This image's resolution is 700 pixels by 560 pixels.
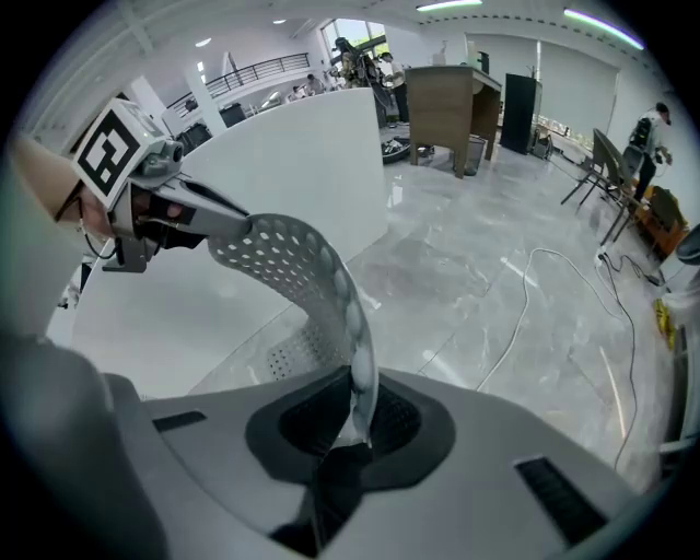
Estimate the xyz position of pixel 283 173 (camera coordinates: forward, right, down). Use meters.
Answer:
(0.345, -0.172, -0.282)

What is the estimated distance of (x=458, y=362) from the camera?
41.0 centimetres

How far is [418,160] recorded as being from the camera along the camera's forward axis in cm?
121.6

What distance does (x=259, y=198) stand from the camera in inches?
13.67

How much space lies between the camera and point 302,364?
498mm

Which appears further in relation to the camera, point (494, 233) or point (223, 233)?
point (494, 233)

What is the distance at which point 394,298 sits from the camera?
57.1cm

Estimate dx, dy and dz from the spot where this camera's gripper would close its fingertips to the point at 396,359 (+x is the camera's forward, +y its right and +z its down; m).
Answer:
(0.354, 0.137, 0.165)

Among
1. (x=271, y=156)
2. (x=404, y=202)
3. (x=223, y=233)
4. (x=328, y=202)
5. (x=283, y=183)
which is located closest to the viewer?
(x=223, y=233)

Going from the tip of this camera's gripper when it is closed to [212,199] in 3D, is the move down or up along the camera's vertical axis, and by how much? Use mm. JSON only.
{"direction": "up", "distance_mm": 157}

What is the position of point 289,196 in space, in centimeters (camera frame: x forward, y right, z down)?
(39.3, -17.0, -24.1)

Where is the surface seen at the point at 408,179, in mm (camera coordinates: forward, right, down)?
(1020, 396, -759)

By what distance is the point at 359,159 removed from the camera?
0.441 metres

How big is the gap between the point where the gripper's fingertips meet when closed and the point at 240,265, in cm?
21.1

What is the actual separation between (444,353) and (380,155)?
0.679 m

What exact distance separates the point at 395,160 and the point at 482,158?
0.933 metres

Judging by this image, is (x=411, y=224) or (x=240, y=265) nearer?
(x=240, y=265)

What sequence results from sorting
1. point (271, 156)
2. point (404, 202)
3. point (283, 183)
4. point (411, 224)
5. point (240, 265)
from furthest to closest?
point (404, 202) → point (411, 224) → point (283, 183) → point (271, 156) → point (240, 265)

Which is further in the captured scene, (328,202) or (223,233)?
(328,202)

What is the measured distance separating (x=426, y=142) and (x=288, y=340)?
1518 mm

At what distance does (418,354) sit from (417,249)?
0.425 metres

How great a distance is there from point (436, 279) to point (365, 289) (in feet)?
0.883

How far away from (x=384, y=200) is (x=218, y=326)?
2.588 ft

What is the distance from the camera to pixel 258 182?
0.321 meters

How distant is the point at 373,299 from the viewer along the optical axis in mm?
586

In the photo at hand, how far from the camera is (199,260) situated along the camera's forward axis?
331mm

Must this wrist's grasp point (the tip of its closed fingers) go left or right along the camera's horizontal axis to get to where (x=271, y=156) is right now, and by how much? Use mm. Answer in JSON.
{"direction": "left", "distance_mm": 181}
